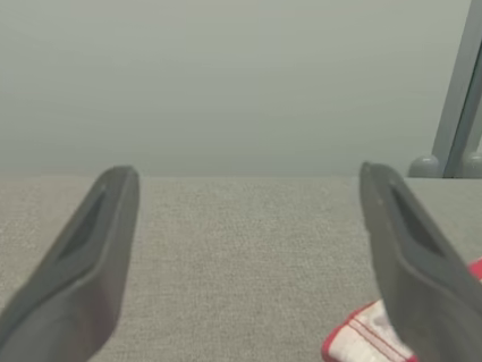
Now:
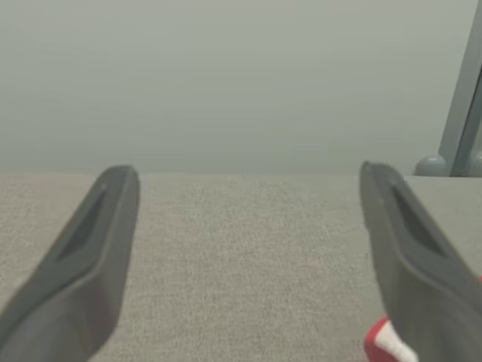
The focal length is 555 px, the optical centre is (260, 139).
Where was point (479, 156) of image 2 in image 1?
[471, 156]
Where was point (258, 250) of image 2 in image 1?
[250, 251]
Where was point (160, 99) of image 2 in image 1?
[158, 101]
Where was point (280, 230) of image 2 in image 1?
[272, 232]
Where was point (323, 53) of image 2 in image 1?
[318, 56]
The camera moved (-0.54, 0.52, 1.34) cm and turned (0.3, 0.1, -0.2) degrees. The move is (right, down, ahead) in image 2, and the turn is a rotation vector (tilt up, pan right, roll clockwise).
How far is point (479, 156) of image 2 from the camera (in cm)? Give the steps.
In image 1: (471, 156)
Lens distortion: small
Without the rotation = (471, 156) rotated by (-0.3, -0.1, 0.2) degrees = (470, 160)
Parallax in x = 470 - 479 = -9 px, too small to triangulate
Depth ~ 76.3 cm
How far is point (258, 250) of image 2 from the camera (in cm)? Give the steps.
In image 1: (250, 251)
Lens distortion: small
Without the rotation = (250, 251) rotated by (-0.3, -0.1, 0.2) degrees = (249, 254)
Parallax in x = 249 - 258 = -9 px, too small to triangulate
Depth ~ 32.3 cm
